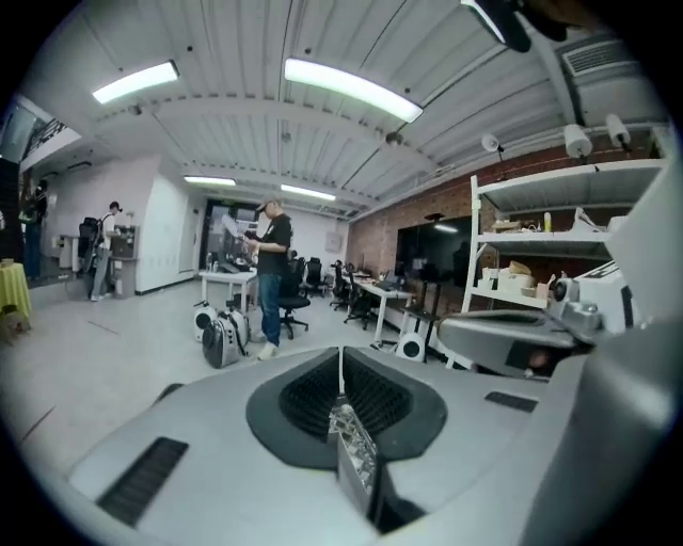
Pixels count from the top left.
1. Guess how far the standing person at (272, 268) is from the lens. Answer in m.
1.49 m.
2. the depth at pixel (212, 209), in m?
4.11 m.
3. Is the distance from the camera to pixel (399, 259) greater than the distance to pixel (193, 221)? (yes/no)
No.
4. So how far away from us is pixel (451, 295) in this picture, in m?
1.81 m.
